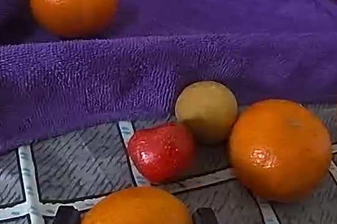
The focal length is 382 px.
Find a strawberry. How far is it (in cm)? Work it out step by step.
Position in the image: (161, 151)
Opposite edges: (131, 161), (196, 146)
Apparent size = sqrt((196 - 131)^2 + (161 - 146)^2) = 67 px
Actual size ≈ 2.3 cm
Distance from the camera = focal length * actual size / apparent size = 382 * 2.3 / 67 = 13.1 cm
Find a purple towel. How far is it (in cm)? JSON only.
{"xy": [203, 14], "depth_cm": 20.7}
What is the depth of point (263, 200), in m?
0.14
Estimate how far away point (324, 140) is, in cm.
12.8
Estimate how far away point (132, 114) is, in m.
0.15
